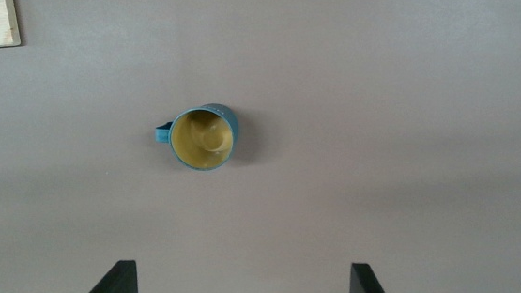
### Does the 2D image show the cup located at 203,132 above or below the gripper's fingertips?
above

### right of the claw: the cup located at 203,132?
nope

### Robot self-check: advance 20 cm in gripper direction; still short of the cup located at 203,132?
yep

